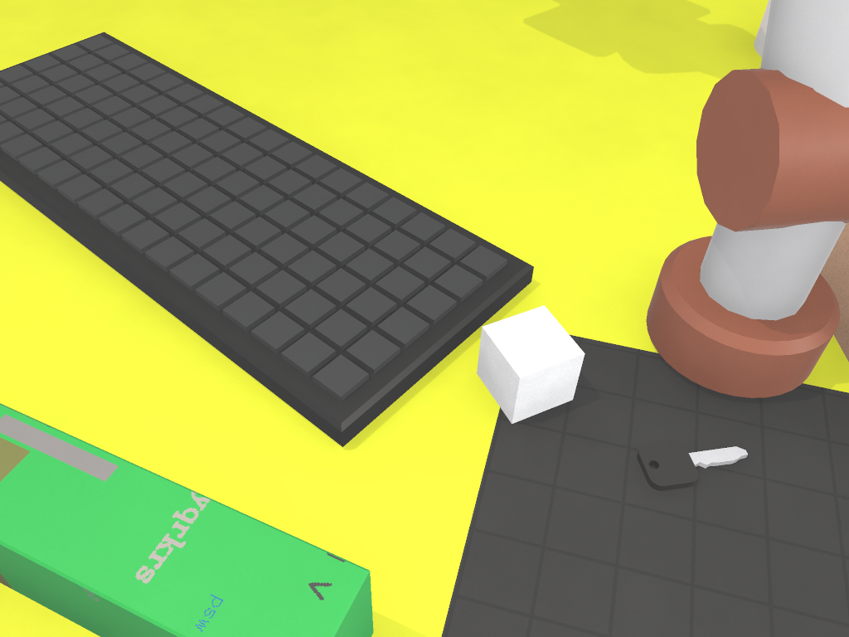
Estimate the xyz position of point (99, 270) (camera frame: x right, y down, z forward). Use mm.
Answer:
(-160, -23, 376)

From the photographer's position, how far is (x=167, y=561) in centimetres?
22.2

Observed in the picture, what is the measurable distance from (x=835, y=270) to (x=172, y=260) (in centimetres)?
30.8

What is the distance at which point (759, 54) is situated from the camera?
55.3cm

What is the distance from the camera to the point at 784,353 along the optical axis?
305 millimetres

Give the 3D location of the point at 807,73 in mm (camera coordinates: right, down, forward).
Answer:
(126, -81, 253)

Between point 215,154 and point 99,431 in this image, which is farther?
point 215,154

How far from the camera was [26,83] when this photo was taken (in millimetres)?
466

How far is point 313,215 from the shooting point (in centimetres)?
38.3

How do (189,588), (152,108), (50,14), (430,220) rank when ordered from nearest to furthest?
(189,588) → (430,220) → (152,108) → (50,14)

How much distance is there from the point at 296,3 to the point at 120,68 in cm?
16.8

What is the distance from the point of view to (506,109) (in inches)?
19.37

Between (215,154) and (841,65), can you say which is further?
(215,154)

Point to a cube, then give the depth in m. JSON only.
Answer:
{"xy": [529, 363], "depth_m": 0.299}

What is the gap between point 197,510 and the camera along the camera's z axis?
0.234 metres

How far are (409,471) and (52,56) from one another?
383 mm

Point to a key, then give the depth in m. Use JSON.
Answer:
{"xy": [681, 463], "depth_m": 0.301}

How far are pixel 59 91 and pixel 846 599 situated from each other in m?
0.476

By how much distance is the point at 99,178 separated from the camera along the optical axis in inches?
15.75
